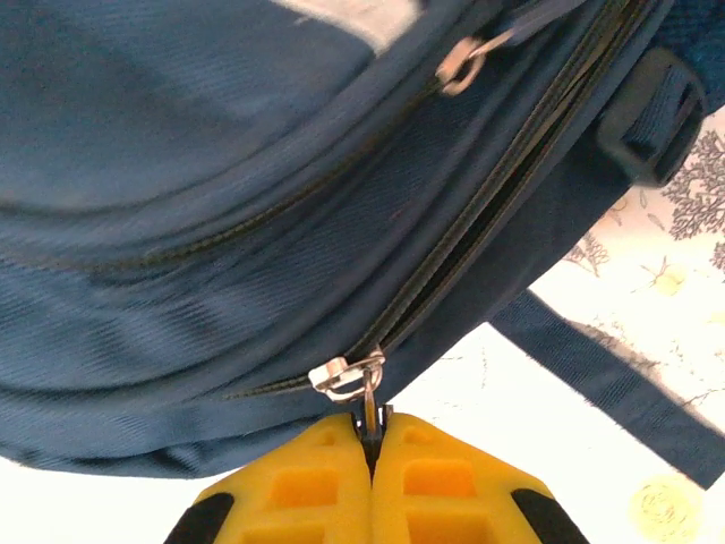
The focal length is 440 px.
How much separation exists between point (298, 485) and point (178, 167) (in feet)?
0.185

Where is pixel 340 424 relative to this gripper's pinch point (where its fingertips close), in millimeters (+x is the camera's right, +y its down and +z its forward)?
(-6, -6, -8)

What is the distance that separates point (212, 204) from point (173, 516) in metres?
0.205

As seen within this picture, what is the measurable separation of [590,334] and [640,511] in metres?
0.086

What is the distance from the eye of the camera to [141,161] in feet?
0.247

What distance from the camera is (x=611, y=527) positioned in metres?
0.204

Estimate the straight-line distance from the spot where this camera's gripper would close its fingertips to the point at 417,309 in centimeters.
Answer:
3.0

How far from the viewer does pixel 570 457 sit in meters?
0.204

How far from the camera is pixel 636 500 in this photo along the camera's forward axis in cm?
20.3

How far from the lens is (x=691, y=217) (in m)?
0.198

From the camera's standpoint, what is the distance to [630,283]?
200mm

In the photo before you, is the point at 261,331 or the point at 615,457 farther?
the point at 615,457

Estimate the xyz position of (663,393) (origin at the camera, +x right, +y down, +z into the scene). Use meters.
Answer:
(0.136, 0.056, 0.199)

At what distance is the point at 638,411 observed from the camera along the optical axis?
7.90 inches

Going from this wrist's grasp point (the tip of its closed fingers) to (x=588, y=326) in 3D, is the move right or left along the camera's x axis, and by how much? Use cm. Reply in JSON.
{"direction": "right", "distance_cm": 10.1}

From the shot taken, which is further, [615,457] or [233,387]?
[615,457]

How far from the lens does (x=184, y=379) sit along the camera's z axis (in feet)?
0.298

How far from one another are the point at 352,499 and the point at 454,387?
0.152 m

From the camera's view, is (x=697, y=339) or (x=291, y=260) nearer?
(x=291, y=260)

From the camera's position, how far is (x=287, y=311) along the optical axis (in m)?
0.089

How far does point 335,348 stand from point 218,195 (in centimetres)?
4.1

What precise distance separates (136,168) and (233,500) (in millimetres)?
55

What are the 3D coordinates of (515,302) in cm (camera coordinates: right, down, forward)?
(6.9, 1.4, 20.3)

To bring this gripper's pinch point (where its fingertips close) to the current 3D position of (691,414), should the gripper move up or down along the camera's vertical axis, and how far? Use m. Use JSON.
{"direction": "down", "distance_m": 0.030}

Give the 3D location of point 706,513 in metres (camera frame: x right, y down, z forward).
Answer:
(0.156, 0.111, 0.201)
